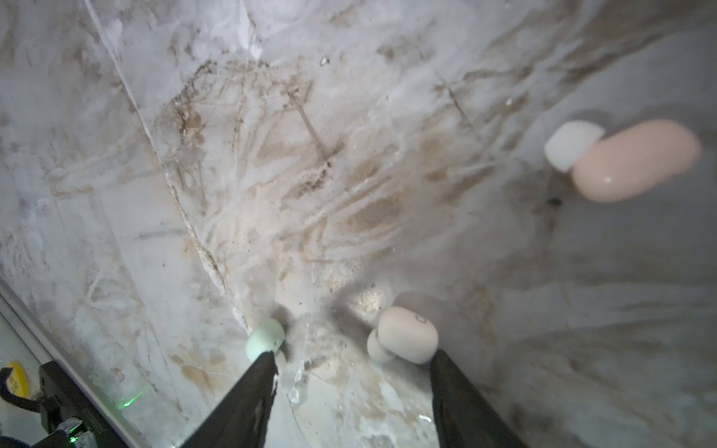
### the fingertips are the origin. camera axes are x right, y down, z forward. where is the white lid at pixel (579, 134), in meters?
(0.059, -0.071, -0.030)

### What move, in meters along the camera axes (x right, y down, z forward), would bring the gripper's fingertips exactly to the white earbud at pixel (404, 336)?
(0.020, -0.011, -0.002)

